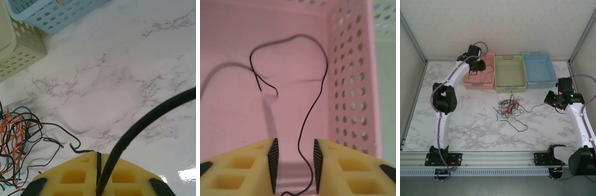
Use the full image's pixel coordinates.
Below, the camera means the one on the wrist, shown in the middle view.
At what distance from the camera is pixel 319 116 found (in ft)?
0.700

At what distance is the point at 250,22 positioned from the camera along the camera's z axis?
0.653ft

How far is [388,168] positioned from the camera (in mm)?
63

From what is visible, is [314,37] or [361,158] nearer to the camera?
[361,158]

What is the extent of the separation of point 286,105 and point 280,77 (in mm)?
38

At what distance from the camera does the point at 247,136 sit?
19.0cm

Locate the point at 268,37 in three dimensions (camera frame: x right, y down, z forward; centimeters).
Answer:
(-3.8, -7.8, 20.4)

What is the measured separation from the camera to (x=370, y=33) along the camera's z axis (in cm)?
15.0

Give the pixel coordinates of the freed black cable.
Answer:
(302,127)

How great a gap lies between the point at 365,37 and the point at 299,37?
3.54 inches

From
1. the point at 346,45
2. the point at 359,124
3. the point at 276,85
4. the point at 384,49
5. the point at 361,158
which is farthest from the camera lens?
the point at 384,49

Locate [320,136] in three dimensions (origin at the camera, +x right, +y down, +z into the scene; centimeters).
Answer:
(3.0, 5.2, 21.1)

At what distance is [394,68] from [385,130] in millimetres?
99

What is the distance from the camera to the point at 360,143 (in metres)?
0.160

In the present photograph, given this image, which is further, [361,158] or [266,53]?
[266,53]

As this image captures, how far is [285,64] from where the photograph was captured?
0.208 metres

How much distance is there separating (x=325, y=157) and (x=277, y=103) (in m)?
0.136

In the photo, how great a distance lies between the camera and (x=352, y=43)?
0.173m
